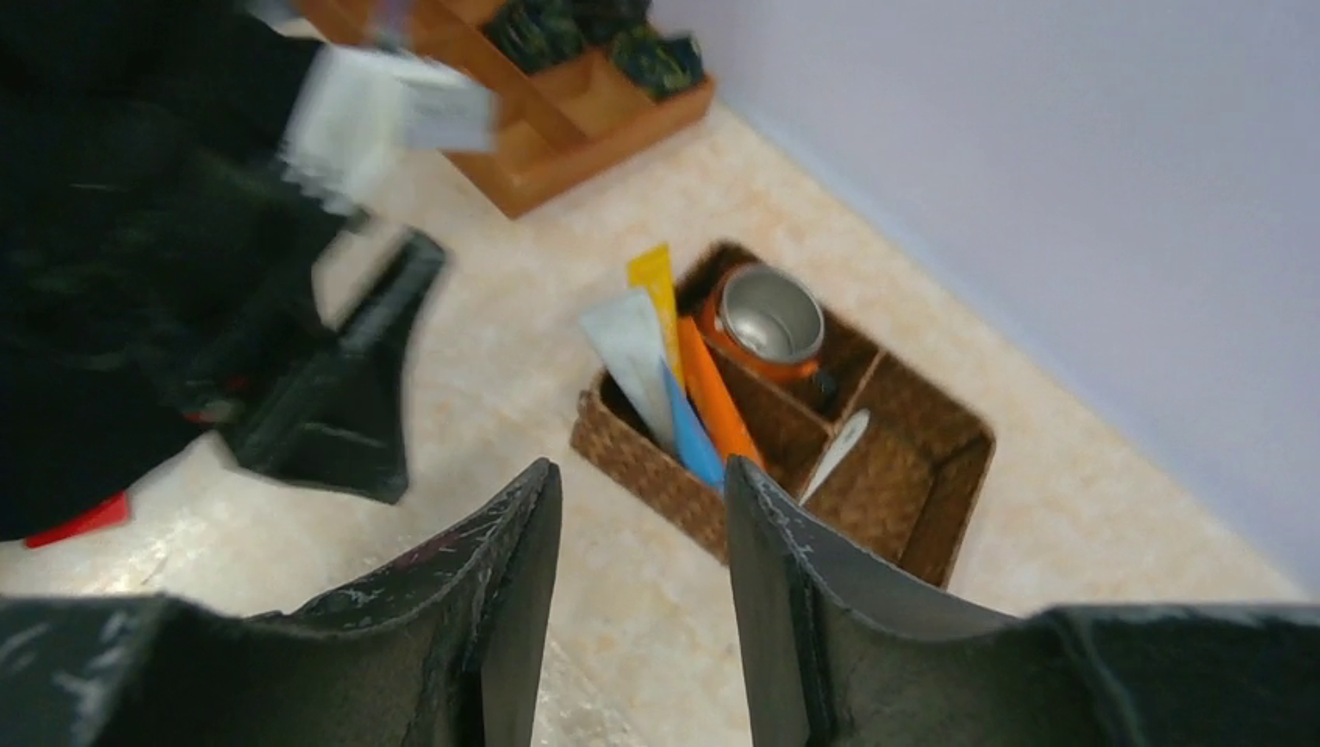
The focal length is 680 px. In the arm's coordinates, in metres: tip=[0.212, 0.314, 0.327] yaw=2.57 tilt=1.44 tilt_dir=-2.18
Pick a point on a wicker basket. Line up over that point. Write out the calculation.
Wicker basket: pixel (895, 498)
Going straight down, the gripper lands at: (519, 682)
Gap right in the picture ≈ 0.284 m
Gap up in the picture ≈ 0.147 m
Picture right, in the arm's axes = (cos(yaw), sin(yaw)) = (cos(2.57), sin(2.57)) = (-0.841, 0.541)
Picture up, in the arm's axes = (-sin(yaw), cos(yaw)) = (-0.541, -0.841)
Move = gap right × picture right + gap up × picture up = 0.284 × (-0.841, 0.541) + 0.147 × (-0.541, -0.841) = (-0.318, 0.030) m
New position = tip + move = (0.212, 0.314) + (-0.318, 0.030) = (-0.106, 0.344) m
Length of the move = √((-0.318)² + 0.030²) = 0.319 m
Lined up to begin with (within 0.02 m)? 0.319 ≥ 0.02, so no
